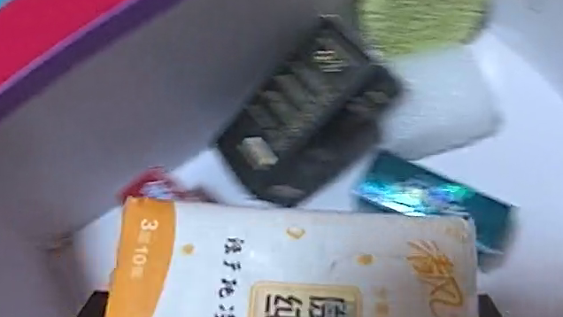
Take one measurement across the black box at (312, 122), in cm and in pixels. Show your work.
True span: about 8.1 cm
Endpoints: (247, 194), (372, 57)
Apparent span = sqrt((372 - 247)^2 + (194 - 57)^2) = 185 px
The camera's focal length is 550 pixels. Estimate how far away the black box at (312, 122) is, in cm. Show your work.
Depth = focal length * true span / apparent span = 550 * 8.1 / 185 = 24.1 cm
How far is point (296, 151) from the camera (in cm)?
23.8
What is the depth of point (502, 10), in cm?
28.8
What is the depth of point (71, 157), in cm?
23.9
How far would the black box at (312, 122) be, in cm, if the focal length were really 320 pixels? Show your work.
Depth = focal length * true span / apparent span = 320 * 8.1 / 185 = 14.0 cm
